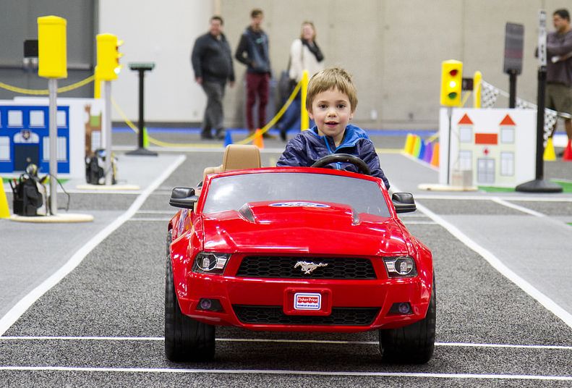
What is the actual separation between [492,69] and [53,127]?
70.5 ft

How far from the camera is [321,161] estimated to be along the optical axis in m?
6.45

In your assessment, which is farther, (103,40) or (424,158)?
(424,158)

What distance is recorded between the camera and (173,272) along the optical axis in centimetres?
554

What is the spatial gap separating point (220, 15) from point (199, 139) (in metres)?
5.56

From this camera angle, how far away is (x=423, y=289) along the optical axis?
5.42 meters

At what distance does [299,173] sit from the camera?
6.28 metres

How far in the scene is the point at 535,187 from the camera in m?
15.4

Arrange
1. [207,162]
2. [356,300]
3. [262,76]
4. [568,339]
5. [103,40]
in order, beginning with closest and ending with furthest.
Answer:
[356,300] < [568,339] < [103,40] < [207,162] < [262,76]

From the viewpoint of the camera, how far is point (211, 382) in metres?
5.26

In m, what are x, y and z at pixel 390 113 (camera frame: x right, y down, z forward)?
(2.91, -2.25, 31.12)

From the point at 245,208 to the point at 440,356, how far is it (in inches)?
51.1

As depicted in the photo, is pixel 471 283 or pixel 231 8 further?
pixel 231 8

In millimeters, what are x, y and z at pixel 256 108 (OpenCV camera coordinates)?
(-778, -2249, 29234)

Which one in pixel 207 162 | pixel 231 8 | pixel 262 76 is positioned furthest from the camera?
pixel 231 8

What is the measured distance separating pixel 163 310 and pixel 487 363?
7.30 feet

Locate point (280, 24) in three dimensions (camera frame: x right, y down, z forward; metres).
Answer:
(-0.16, -4.57, 30.17)

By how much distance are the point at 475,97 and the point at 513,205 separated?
7168mm

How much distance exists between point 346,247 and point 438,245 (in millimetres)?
4966

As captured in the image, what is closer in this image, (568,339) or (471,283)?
(568,339)

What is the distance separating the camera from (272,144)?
78.8 feet

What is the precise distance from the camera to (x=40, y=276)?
8.18 m

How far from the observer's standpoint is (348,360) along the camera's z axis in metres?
5.79
